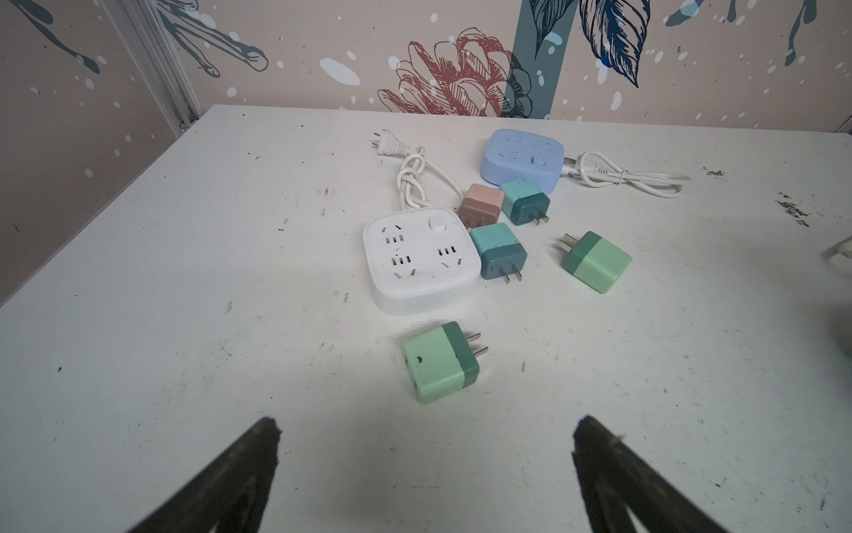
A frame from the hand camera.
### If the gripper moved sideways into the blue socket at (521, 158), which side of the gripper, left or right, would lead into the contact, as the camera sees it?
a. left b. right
b.

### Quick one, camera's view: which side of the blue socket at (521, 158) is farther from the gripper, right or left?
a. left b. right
b.

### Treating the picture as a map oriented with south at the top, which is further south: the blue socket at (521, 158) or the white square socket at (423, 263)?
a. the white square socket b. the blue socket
b.

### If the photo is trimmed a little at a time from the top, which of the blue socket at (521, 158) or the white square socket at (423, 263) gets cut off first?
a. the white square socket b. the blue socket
b.

